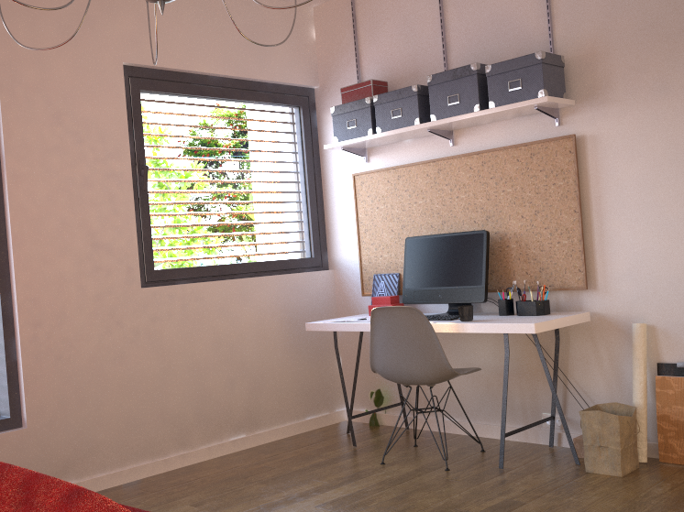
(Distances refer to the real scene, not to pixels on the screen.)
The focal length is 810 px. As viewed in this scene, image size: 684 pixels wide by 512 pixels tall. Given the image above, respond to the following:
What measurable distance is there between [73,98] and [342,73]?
1.94 m

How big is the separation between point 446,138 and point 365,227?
858mm

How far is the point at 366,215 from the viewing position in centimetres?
541

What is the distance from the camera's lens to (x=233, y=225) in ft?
17.0

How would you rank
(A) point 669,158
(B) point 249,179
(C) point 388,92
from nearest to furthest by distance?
(A) point 669,158 < (C) point 388,92 < (B) point 249,179

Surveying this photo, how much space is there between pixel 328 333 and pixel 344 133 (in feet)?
4.60

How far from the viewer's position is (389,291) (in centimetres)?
526

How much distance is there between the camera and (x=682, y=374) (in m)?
4.08

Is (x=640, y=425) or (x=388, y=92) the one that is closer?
(x=640, y=425)

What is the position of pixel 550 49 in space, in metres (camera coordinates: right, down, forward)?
(1.13, -1.12, 4.46)

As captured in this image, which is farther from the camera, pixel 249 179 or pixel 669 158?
pixel 249 179

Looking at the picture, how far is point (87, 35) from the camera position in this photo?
4416mm

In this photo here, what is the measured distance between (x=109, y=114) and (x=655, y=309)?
121 inches

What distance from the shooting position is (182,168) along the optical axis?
4.92 metres

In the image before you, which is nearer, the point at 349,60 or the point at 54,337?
the point at 54,337

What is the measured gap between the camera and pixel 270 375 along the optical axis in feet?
17.2

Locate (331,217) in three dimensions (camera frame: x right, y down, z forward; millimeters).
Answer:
(-75, -270, 5700)

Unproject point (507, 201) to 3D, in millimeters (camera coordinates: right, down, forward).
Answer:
(939, -307, 4666)

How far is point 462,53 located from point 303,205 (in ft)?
4.95

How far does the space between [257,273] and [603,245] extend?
2.15 meters

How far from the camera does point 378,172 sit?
5319mm

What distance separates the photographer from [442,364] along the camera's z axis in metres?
4.24

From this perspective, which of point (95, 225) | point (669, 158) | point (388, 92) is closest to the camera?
point (669, 158)
